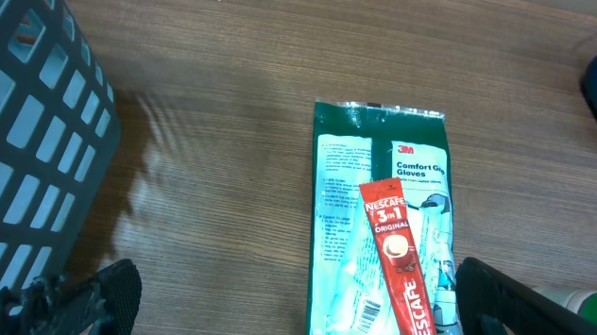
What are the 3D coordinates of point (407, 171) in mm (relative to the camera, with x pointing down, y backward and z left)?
(3, -284, -101)

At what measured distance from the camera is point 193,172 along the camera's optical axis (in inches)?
11.01

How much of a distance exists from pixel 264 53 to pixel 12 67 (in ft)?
0.740

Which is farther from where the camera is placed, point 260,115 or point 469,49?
point 469,49

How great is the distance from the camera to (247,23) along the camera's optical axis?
0.342 m

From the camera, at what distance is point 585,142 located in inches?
13.24

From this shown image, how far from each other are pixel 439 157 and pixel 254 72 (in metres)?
0.205

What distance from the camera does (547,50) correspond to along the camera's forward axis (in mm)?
376

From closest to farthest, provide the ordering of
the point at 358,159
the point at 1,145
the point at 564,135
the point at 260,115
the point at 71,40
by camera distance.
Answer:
the point at 1,145 < the point at 71,40 < the point at 358,159 < the point at 260,115 < the point at 564,135

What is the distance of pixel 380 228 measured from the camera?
22.7 cm

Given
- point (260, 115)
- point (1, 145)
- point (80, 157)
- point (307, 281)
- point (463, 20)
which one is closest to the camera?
point (1, 145)

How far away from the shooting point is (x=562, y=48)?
0.380 meters

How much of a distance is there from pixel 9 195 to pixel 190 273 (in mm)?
134

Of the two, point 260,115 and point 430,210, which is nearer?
point 430,210

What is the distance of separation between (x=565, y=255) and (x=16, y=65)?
0.437m

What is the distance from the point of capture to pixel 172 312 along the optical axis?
0.791ft

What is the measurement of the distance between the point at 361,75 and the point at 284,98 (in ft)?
0.295

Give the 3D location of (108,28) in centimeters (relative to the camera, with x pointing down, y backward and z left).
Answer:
(-14.6, -32.1, 20.0)

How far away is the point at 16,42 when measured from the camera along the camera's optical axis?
0.142 metres

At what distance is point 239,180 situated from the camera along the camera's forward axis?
0.281 metres

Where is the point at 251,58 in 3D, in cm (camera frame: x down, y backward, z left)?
(-11.6, -32.6, 5.0)

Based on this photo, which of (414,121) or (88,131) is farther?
(414,121)

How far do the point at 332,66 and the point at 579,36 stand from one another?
336 mm
